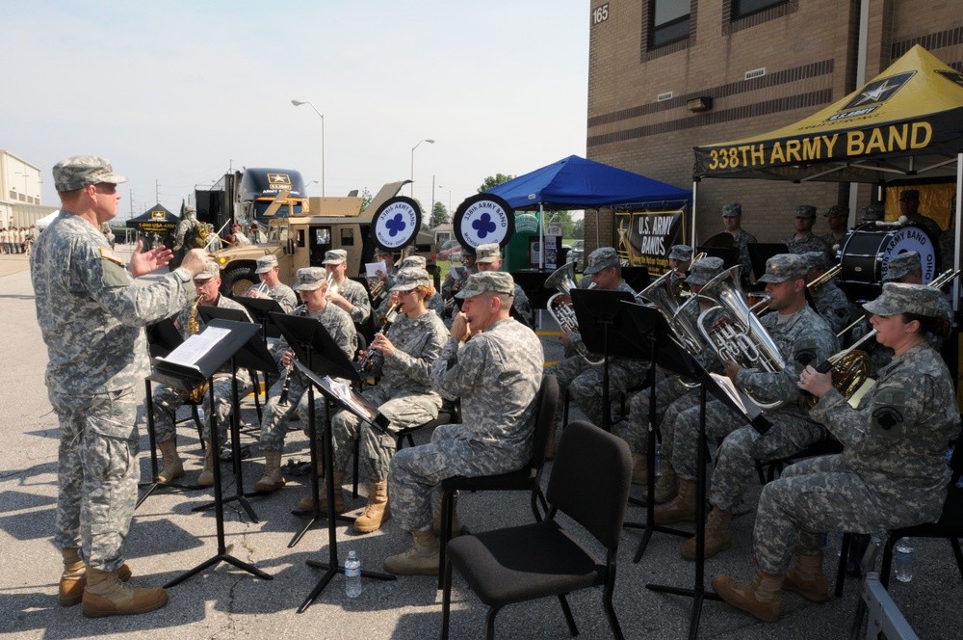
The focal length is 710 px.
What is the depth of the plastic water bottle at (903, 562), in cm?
407.8
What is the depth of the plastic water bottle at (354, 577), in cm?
389.3
